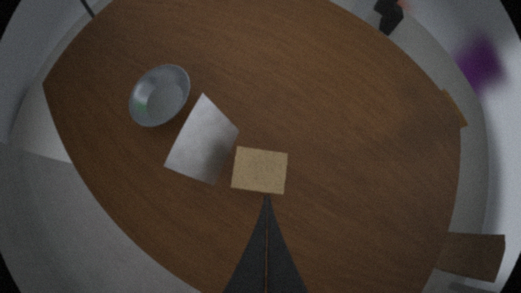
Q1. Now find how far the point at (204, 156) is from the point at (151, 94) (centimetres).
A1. 16.0 cm

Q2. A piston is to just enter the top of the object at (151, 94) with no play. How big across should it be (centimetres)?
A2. 10.5 cm

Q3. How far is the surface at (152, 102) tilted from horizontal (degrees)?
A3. 0°

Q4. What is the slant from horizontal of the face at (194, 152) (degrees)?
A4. 63°

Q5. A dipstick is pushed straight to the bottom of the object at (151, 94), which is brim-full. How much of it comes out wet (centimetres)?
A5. 2.6 cm

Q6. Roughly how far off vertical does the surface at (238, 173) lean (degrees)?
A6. 90°

